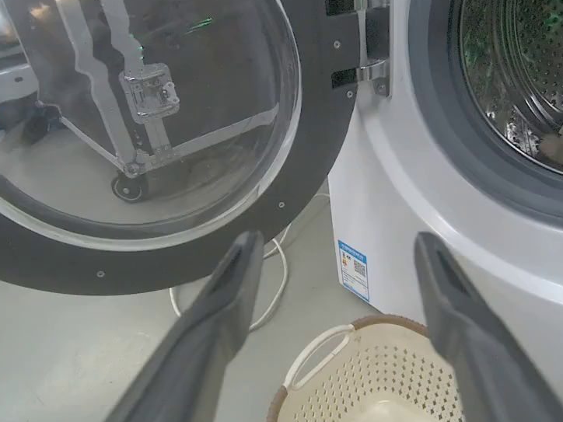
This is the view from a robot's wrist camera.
Distance of the door @ (x=322, y=147) from the lens?
A. 0.216 meters
B. 0.451 meters
=> B
Tell me the distance from the viewpoint to point (x=77, y=347).
A. 0.757 meters
B. 0.492 meters
=> A
which is deeper point (x=393, y=320) or point (x=290, y=260)
A. point (x=393, y=320)
B. point (x=290, y=260)
=> B
Camera-to-point (x=529, y=268) range?
A. 0.220 meters
B. 0.386 meters
=> B
